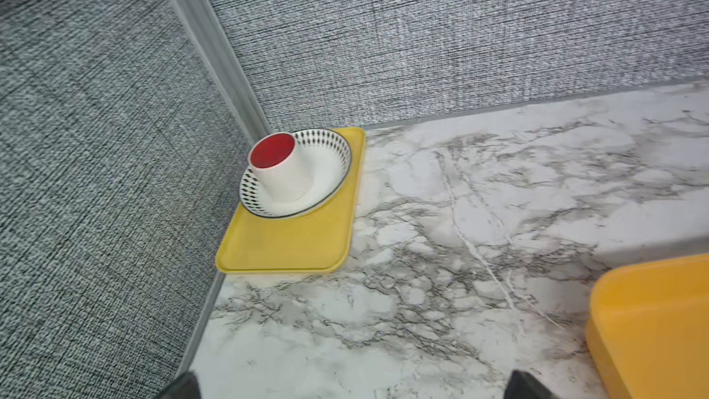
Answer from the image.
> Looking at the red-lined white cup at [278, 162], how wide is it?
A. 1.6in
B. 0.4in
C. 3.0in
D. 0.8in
C.
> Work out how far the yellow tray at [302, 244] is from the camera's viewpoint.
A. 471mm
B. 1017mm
A.
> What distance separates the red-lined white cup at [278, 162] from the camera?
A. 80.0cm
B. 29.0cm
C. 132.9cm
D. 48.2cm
D.
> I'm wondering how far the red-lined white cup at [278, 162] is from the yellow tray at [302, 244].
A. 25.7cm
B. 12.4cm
B.
